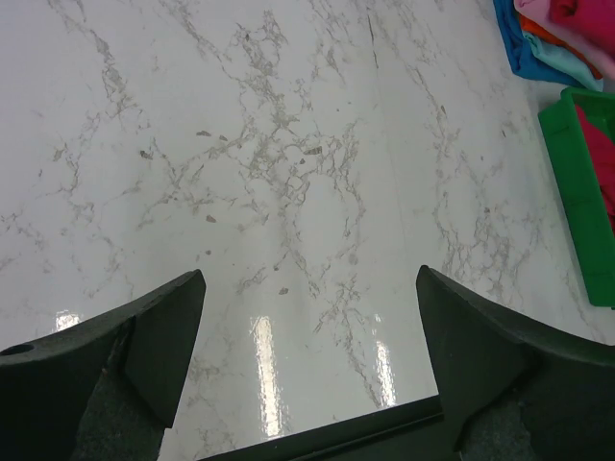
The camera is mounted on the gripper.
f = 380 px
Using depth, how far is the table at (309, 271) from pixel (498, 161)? about 37.5 centimeters
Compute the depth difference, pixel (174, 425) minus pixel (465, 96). about -26.2 centimeters
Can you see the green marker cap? no
